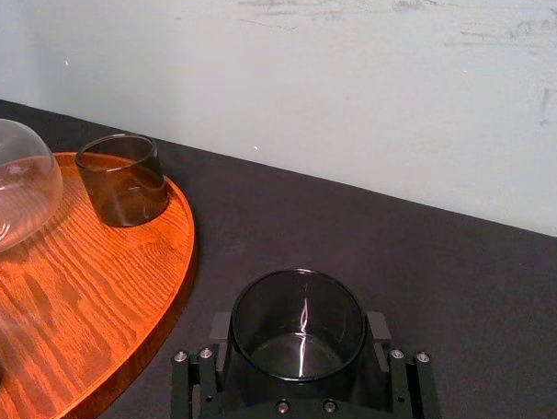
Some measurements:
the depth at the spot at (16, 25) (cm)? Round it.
51 cm.

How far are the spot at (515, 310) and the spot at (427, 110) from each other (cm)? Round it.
17 cm.

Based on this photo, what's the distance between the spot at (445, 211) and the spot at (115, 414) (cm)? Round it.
30 cm.

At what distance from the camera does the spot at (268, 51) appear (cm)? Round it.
35 cm.

